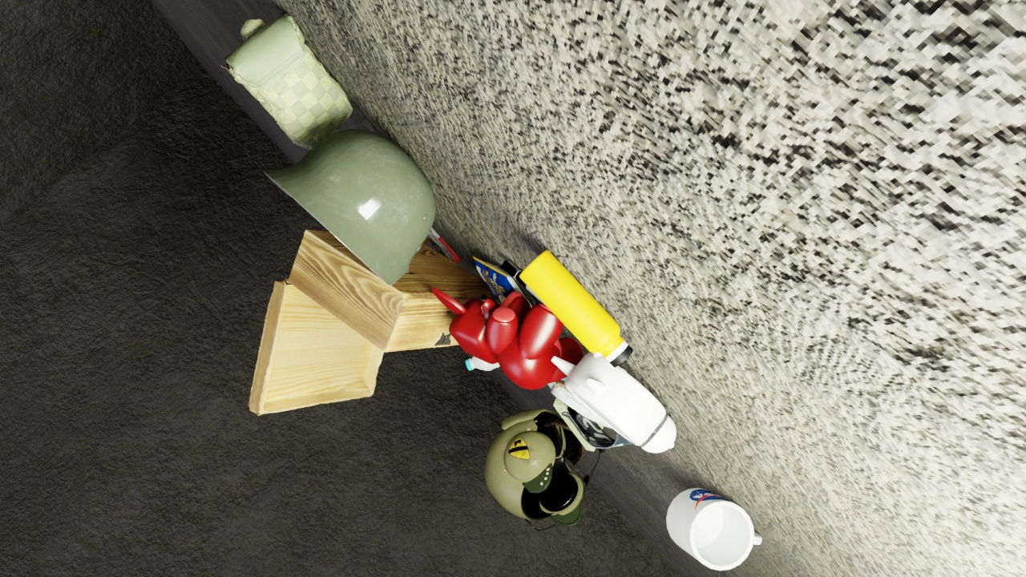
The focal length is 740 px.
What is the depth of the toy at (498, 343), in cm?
105.6
